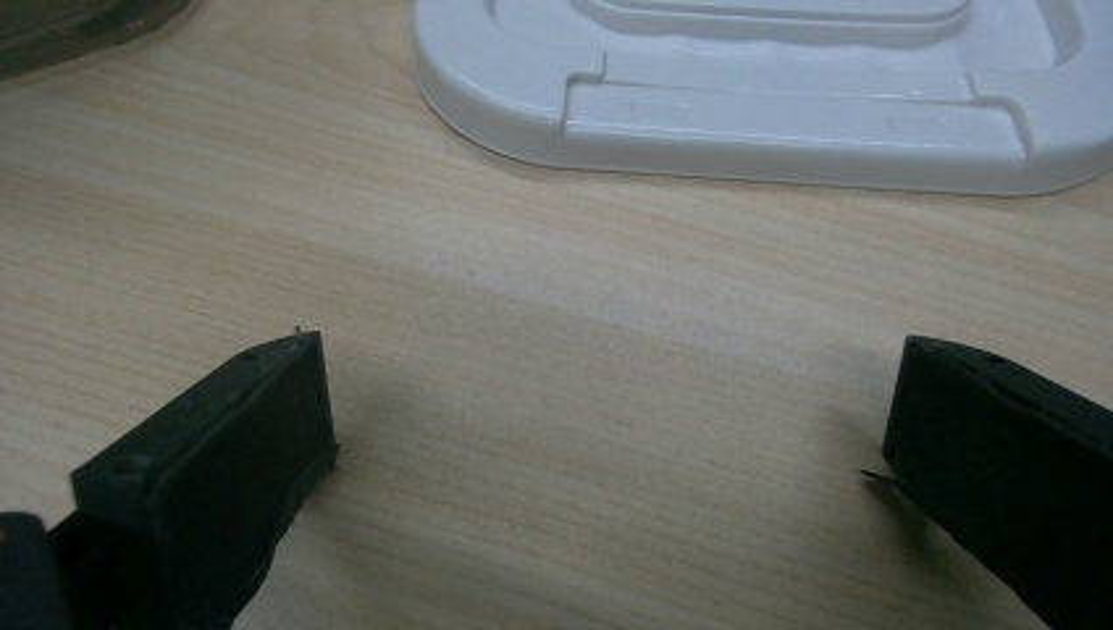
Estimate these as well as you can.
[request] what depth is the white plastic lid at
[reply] 123 mm.
